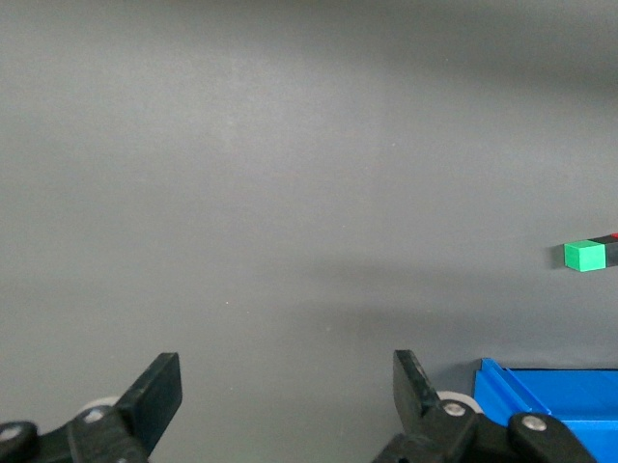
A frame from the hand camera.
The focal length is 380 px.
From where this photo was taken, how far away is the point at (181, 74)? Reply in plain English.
The picture puts the point at (181, 74) at a depth of 51.7 cm.
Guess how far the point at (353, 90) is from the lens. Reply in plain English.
The camera is separated from the point at (353, 90) by 52.1 cm.
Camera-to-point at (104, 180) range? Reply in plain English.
From where the picture was taken, the point at (104, 180) is about 54.1 cm away.
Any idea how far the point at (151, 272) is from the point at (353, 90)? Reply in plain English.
The Euclidean distance from the point at (151, 272) to the point at (353, 90) measures 40.0 cm.
